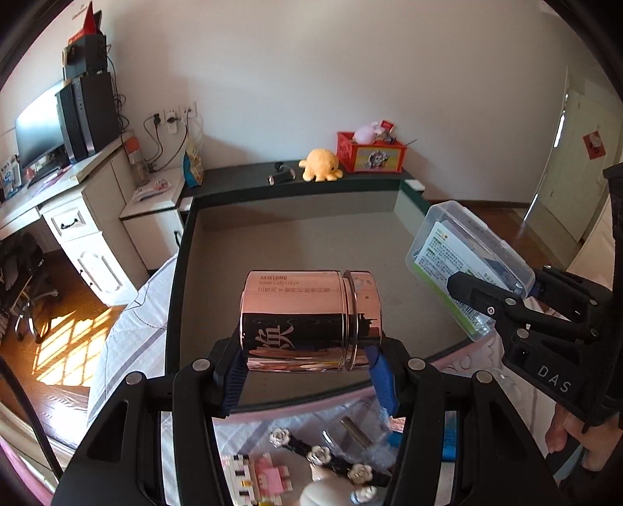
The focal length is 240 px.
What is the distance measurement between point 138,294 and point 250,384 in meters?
0.167

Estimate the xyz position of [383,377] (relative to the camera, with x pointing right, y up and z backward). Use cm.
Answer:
(2.7, -4.3, -7.4)

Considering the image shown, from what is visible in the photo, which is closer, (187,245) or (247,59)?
(187,245)

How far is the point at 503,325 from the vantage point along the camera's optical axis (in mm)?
88

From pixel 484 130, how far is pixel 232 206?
6.518ft

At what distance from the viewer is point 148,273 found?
3.497ft

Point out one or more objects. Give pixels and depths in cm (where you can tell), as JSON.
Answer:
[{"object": "pink brick-built toy", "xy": [265, 475]}, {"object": "red box", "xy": [370, 154], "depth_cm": 109.0}, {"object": "yellow plush octopus", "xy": [321, 166], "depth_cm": 100.1}]

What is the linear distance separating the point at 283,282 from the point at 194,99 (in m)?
1.224

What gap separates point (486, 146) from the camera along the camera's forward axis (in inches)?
54.23

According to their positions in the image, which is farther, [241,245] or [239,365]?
[241,245]

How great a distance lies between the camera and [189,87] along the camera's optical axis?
0.830m

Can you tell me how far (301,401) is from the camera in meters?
0.117

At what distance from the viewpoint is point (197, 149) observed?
3.359ft

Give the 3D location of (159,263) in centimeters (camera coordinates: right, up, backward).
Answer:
(-73.6, -3.6, -104.6)

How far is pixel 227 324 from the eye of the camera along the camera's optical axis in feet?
0.660

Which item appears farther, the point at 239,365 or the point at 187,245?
the point at 187,245

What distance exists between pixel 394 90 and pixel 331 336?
1443 mm

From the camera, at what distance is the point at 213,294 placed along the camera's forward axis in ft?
0.732
